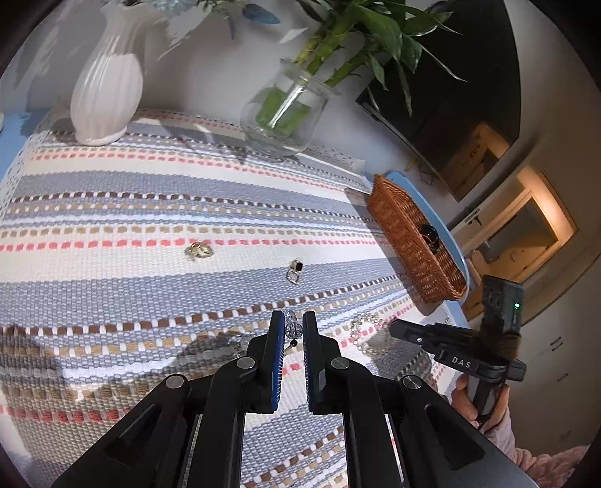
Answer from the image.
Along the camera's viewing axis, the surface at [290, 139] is 347 mm out.
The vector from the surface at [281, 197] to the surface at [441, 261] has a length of 399 mm.
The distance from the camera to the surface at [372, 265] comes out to 331 mm.
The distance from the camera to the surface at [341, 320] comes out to 231 mm.
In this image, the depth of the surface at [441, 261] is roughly 462 mm.
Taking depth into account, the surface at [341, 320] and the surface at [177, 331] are 159 mm apart.
